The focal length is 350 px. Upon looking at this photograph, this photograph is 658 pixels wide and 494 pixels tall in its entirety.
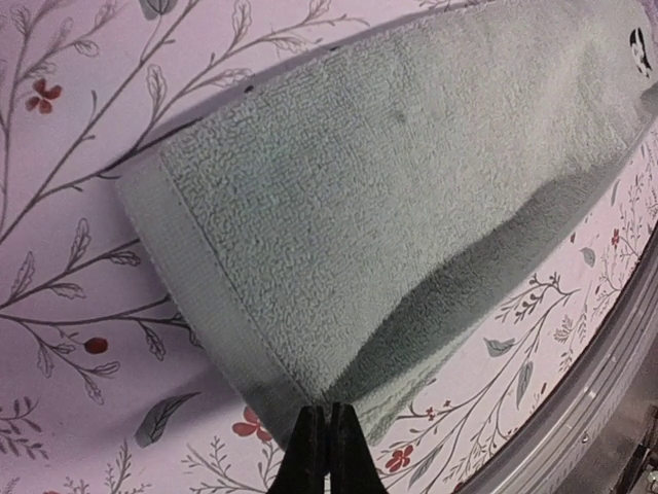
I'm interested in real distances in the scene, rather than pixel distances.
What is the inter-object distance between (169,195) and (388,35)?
98 mm

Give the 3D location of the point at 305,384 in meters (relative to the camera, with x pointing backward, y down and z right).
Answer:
(-0.111, 0.047, -0.007)

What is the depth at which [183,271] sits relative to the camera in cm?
9.7

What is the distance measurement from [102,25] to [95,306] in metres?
0.089

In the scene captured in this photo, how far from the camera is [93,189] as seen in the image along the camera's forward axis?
87mm

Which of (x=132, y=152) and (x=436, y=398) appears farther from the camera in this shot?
(x=436, y=398)

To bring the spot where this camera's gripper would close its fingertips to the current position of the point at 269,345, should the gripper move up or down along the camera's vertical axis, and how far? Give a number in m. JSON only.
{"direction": "up", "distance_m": 0.019}

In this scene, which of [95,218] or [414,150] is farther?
[414,150]

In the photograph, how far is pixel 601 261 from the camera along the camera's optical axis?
0.208 m

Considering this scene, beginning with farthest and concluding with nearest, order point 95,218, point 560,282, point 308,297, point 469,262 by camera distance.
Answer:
point 560,282 → point 469,262 → point 308,297 → point 95,218

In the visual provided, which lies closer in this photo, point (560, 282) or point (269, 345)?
point (269, 345)

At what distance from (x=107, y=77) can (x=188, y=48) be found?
2.7cm

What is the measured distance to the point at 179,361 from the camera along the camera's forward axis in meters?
0.103

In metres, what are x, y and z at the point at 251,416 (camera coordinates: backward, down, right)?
(-0.114, 0.063, -0.027)

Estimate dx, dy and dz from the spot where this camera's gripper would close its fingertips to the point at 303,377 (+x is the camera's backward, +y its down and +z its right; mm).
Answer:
(-17, -7, -8)

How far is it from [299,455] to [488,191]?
0.418 ft

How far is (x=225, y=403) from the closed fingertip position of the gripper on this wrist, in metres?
0.039

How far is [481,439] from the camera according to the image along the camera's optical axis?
170 millimetres

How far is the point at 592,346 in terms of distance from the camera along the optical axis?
0.792ft

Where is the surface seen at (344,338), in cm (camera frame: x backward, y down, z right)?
(-11.8, 3.3, 0.7)

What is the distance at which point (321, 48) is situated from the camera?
0.360 ft

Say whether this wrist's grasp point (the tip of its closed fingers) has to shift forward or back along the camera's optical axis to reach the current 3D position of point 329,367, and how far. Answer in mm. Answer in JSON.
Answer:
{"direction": "forward", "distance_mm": 22}

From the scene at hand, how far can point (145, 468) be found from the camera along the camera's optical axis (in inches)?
3.93

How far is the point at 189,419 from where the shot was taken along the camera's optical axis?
10.5 cm

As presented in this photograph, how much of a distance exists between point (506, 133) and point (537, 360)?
13.8 cm

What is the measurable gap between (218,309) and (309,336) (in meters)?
0.031

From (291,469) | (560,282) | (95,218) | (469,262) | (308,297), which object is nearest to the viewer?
(291,469)
